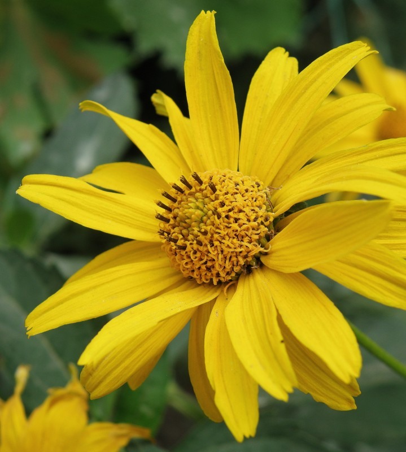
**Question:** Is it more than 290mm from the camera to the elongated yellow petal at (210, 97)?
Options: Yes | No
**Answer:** No

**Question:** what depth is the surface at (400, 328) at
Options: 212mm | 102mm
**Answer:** 212mm

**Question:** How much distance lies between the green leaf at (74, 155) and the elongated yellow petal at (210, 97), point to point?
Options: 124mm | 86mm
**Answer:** 86mm

